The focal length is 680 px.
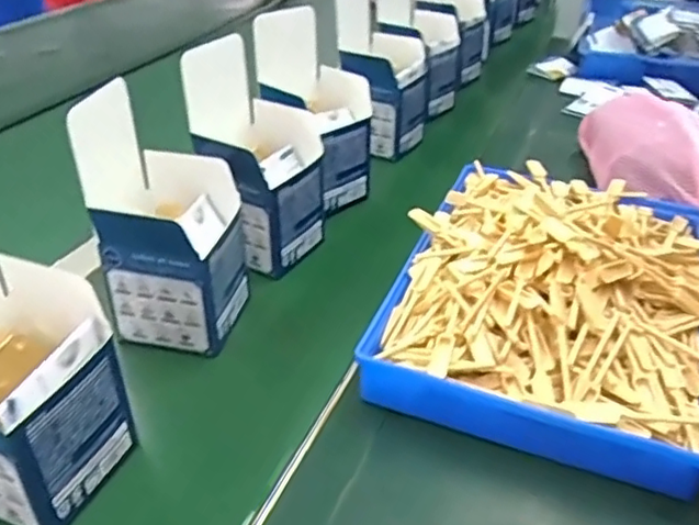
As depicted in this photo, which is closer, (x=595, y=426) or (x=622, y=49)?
(x=595, y=426)

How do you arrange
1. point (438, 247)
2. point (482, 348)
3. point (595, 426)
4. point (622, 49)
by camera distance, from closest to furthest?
point (595, 426), point (482, 348), point (438, 247), point (622, 49)

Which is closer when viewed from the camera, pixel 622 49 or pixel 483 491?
pixel 483 491

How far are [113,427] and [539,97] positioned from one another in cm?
81.0

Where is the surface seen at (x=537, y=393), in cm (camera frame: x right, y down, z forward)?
(12.3, 8.6, 44.1)

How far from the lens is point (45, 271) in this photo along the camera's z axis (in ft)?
1.281

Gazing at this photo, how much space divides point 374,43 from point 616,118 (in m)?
0.300

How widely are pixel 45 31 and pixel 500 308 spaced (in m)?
0.930

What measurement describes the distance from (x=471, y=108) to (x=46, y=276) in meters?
0.755

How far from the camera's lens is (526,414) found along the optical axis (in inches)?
16.47

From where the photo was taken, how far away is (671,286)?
499mm

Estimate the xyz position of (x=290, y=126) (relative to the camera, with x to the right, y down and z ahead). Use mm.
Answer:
(-52, -119, 601)

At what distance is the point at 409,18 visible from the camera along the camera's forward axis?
0.919 m

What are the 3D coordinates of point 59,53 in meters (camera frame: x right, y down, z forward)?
(-0.452, -0.326, 1.076)

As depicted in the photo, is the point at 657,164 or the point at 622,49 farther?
the point at 622,49

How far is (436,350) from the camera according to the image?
0.462m

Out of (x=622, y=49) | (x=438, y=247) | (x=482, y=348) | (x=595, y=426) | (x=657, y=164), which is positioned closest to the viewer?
(x=595, y=426)

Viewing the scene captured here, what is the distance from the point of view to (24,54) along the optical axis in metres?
1.058

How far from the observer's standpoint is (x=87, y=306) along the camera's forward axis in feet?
1.296

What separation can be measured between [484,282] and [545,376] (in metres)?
0.082

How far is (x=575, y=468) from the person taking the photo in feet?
1.408

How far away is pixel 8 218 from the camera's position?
645 millimetres

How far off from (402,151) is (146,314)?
0.411m
